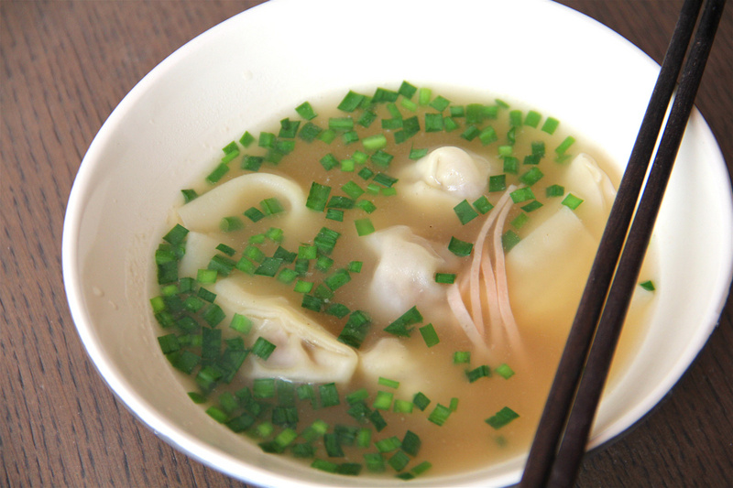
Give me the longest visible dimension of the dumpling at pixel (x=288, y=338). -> 41 mm.
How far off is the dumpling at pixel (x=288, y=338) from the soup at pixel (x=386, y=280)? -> 31 mm.
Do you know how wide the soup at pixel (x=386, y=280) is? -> 123 mm.
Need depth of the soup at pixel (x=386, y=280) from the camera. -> 235 mm.
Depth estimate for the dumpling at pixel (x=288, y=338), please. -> 225 mm.
